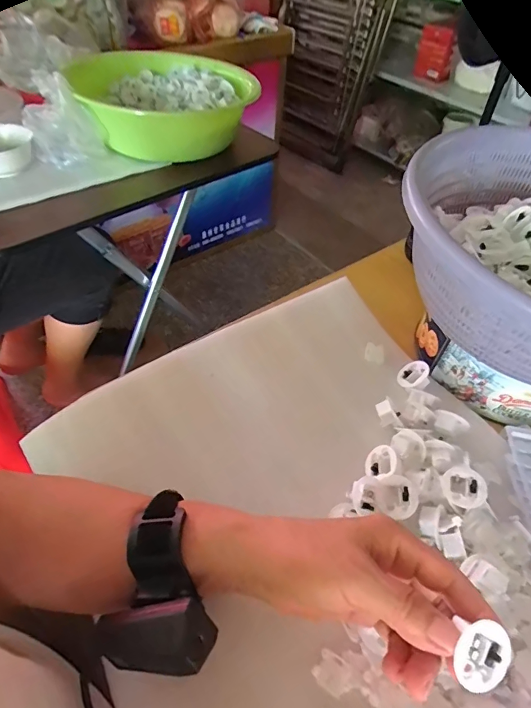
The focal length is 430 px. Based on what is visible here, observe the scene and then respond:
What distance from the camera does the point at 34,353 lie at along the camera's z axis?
3.920 ft

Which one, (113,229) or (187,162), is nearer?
(187,162)

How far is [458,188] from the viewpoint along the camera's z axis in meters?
0.441

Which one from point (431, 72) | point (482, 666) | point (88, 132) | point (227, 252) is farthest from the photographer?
point (431, 72)

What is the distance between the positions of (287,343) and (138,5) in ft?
3.600

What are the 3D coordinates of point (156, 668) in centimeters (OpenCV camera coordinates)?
(-6.1, 17.6, 24.0)

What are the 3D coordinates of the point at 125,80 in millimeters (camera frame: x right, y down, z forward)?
(-271, -527, 824)

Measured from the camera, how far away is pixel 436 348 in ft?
1.481

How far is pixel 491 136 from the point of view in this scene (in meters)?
0.412

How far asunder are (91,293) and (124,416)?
22.35 inches

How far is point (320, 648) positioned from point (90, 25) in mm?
1346

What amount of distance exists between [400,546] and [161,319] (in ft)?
4.490

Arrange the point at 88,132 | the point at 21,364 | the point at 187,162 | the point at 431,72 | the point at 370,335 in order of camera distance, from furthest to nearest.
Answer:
1. the point at 431,72
2. the point at 21,364
3. the point at 187,162
4. the point at 88,132
5. the point at 370,335

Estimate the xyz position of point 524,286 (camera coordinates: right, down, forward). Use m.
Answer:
(0.206, -0.054, 0.339)

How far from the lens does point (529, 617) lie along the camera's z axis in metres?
0.303

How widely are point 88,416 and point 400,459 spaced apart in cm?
28.1

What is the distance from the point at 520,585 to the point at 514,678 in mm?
61

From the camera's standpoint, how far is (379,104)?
2.278 metres

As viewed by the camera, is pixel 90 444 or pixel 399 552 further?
pixel 90 444

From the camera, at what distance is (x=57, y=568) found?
0.889 ft

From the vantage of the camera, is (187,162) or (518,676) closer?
(518,676)

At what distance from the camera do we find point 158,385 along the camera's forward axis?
40.4 cm

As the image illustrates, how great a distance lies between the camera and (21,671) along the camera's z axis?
224 millimetres
